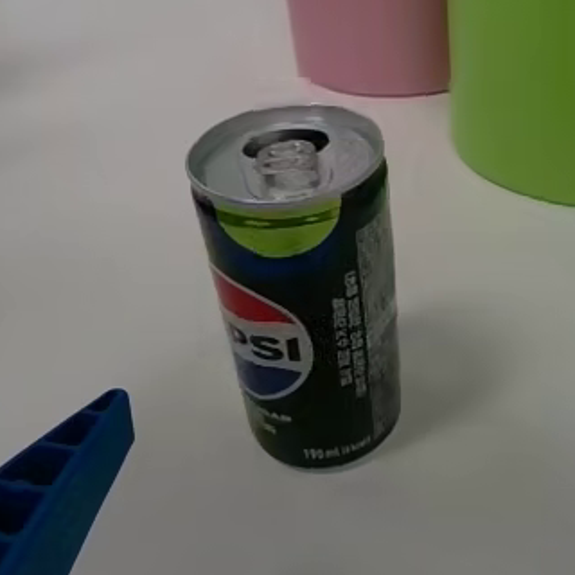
Query: width of the can at (299, 284)? Round it.
Result: Approximately 5 cm.
Query: How far back from the lens is the can at (299, 284)? Round it.
Result: About 18 cm.
Query: Along whichever side is longest, how long is the can at (299, 284)? Round it.
Result: It's 11 cm long.
